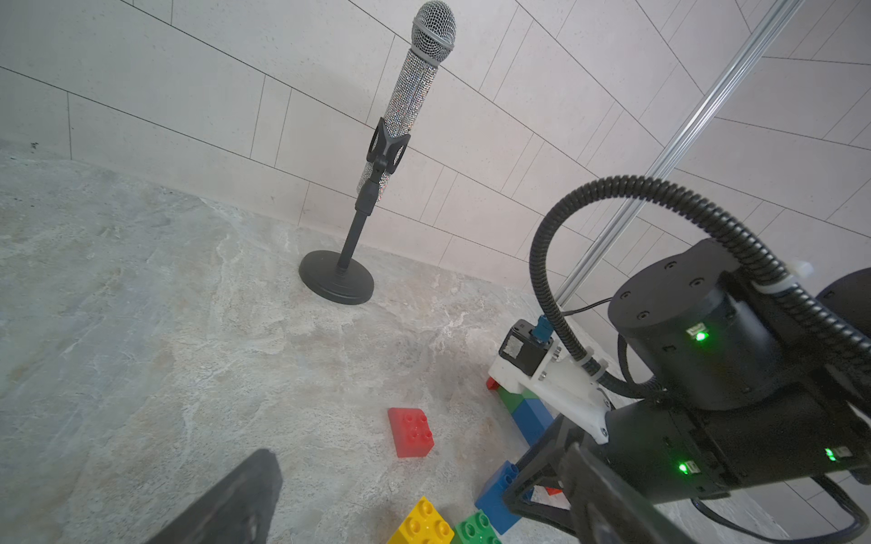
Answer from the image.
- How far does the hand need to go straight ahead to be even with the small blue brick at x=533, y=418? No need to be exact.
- 0.20 meters
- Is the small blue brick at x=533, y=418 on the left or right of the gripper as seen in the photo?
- right
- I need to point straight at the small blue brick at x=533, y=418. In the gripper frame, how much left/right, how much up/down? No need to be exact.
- 0.13 meters right, 0.21 meters down
